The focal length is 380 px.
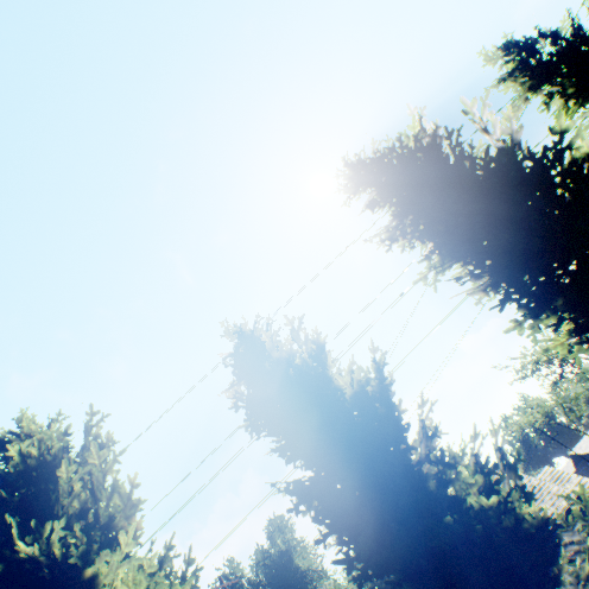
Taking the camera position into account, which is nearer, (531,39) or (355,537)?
(355,537)

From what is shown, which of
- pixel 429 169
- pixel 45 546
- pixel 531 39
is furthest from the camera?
pixel 531 39

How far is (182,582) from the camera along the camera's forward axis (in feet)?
21.6

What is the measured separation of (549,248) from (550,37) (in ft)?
24.4

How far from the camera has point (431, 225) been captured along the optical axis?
25.8ft

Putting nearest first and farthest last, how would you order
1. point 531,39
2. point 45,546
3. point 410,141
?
1. point 45,546
2. point 410,141
3. point 531,39

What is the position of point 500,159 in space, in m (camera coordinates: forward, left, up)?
(7.95, -3.96, 2.56)

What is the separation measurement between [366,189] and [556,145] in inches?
171

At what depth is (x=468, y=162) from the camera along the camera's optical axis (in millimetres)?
8692

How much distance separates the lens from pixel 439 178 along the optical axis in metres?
7.95

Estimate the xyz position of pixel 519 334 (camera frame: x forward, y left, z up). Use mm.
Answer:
(7921, -4474, -839)

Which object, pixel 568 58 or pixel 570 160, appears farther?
pixel 568 58

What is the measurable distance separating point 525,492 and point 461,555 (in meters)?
1.61

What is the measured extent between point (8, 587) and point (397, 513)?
5.88 meters

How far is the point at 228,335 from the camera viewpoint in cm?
855

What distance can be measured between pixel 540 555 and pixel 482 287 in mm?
5134

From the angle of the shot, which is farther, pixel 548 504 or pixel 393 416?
pixel 548 504

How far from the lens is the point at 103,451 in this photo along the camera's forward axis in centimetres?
691

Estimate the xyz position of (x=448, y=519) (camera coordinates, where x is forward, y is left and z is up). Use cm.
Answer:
(399, -163, -242)

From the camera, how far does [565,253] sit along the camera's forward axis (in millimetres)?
7510

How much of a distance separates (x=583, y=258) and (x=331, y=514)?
571cm

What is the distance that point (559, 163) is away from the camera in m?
7.34

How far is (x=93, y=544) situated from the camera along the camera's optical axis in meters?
6.04
